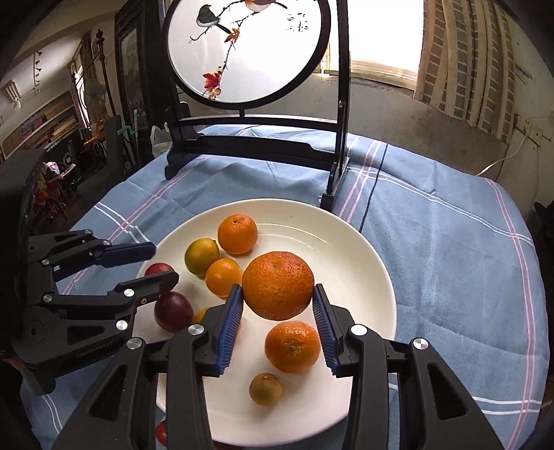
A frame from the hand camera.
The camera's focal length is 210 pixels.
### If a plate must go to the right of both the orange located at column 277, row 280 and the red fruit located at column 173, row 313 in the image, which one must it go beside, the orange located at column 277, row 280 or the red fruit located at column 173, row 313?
The orange

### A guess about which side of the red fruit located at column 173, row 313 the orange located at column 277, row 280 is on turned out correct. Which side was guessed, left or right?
Right

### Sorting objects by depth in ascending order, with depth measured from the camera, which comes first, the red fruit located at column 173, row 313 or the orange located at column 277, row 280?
The orange

